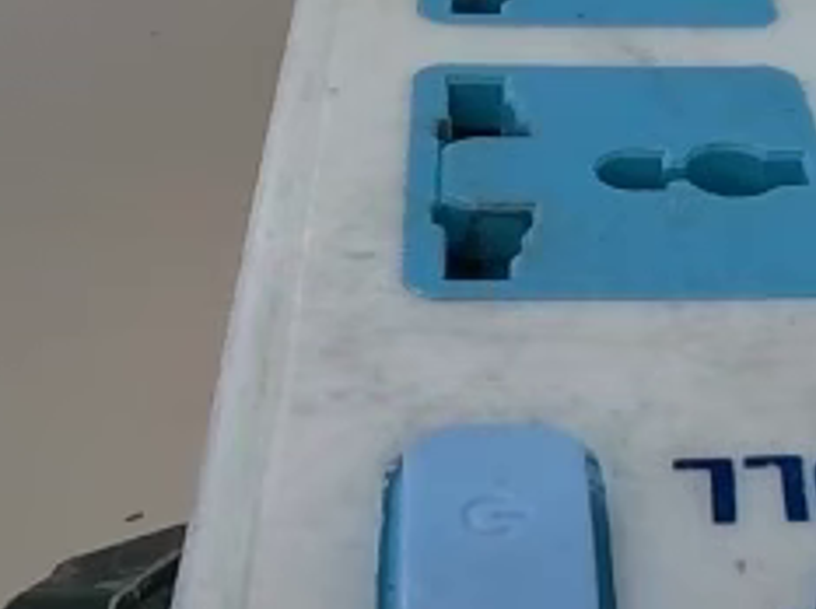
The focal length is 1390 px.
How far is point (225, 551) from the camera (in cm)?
7.3
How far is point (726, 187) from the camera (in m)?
0.107
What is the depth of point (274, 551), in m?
0.073
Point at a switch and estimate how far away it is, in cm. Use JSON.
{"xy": [492, 540], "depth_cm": 7.0}
